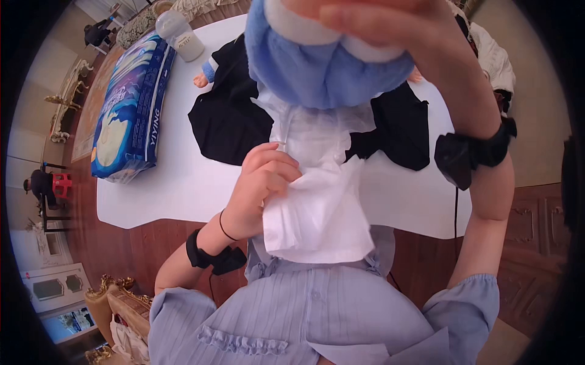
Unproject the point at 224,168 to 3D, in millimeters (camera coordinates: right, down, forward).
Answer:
(-121, -27, 315)

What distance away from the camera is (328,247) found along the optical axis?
17.2cm

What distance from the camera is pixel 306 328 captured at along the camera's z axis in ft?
0.589

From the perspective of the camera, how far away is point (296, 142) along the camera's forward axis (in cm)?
27.3

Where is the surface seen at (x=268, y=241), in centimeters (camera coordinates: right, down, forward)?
(-2.4, 5.7, 17.4)

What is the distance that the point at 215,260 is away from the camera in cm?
26.3

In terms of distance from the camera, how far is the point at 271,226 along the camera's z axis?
185 mm

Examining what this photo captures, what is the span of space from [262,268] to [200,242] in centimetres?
18.6

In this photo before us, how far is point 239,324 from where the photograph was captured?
18.1cm

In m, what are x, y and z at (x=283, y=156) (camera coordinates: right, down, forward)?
(-0.010, -0.032, 0.213)

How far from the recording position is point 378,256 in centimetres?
39.9

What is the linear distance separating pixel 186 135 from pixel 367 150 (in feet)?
1.121

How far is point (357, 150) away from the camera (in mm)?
278

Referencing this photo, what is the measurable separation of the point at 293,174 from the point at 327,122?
0.130 meters

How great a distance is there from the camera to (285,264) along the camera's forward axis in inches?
14.56
